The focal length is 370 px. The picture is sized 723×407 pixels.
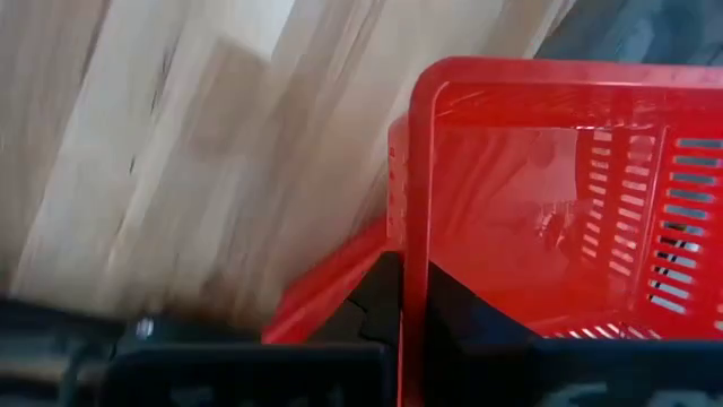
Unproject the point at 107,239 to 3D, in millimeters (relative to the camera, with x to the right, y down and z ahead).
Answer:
(-169, 22, 238)

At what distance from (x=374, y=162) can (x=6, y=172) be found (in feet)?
0.744

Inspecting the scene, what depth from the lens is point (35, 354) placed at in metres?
0.221

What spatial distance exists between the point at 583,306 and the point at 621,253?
0.033 m

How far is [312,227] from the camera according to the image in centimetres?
27.8

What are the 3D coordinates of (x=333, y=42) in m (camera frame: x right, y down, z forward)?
(-0.022, -0.109, 0.245)

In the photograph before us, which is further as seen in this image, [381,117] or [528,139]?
[381,117]

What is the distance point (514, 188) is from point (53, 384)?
1.002ft

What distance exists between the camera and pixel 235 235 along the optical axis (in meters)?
0.263

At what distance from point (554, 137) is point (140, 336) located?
0.878 ft

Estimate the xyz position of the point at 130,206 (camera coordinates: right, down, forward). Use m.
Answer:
(-0.153, 0.001, 0.237)

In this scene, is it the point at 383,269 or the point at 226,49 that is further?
the point at 226,49

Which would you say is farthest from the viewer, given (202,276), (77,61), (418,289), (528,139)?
(202,276)

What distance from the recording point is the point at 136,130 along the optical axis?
0.743 ft

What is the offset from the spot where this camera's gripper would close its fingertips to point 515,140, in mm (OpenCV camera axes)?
(59, -48, 60)

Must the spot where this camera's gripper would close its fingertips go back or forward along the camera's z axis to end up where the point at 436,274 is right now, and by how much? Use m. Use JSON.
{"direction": "back", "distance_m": 0.021}

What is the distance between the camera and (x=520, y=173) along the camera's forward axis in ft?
0.568

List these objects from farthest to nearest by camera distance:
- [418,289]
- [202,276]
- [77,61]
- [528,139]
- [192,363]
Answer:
[202,276]
[77,61]
[528,139]
[418,289]
[192,363]

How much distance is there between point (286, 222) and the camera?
10.66 inches

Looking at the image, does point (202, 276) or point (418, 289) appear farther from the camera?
point (202, 276)

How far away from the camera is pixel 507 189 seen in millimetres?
174

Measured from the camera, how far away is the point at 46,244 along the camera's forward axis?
22.9 centimetres

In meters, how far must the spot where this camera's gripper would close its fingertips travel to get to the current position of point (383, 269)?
0.020

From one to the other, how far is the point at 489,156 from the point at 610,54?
228 millimetres

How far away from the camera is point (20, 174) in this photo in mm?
215

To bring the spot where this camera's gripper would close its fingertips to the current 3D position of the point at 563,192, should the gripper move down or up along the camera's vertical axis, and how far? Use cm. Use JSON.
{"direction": "up", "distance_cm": 2.4}

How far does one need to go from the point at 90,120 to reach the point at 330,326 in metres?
0.233
